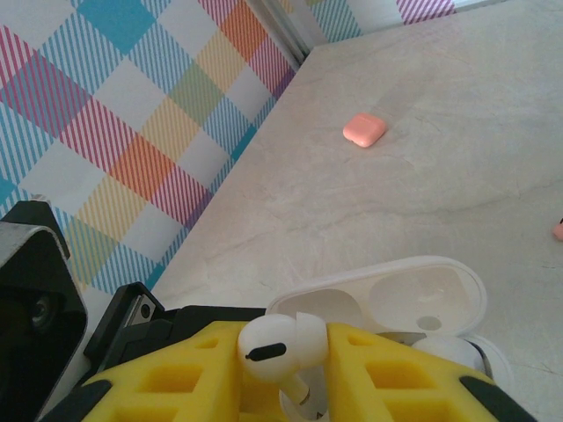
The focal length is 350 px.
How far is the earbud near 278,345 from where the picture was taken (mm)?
80
